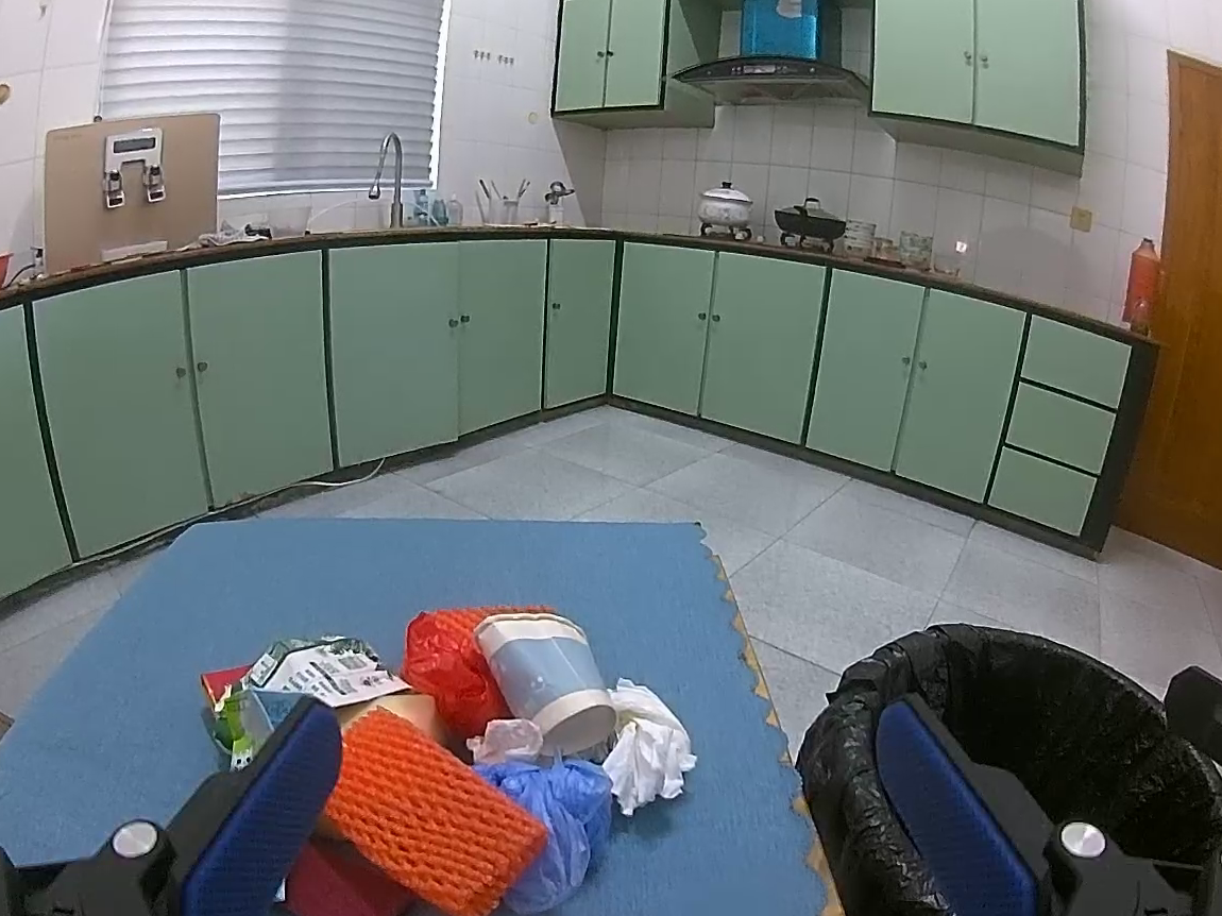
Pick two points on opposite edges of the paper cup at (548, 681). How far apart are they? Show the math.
Actual size ≈ 5.7 cm
Edges: (506, 703), (594, 659)
Size in pixels = √((594 − 506)² + (703 − 659)²) = 98 px
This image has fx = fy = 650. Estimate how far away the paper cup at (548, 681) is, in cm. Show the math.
Distance = focal length × actual size / size in pixels = 650 × 5.7 / 98 = 37.8 cm
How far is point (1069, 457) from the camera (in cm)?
176.5
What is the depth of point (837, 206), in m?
2.468
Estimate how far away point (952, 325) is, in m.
1.899
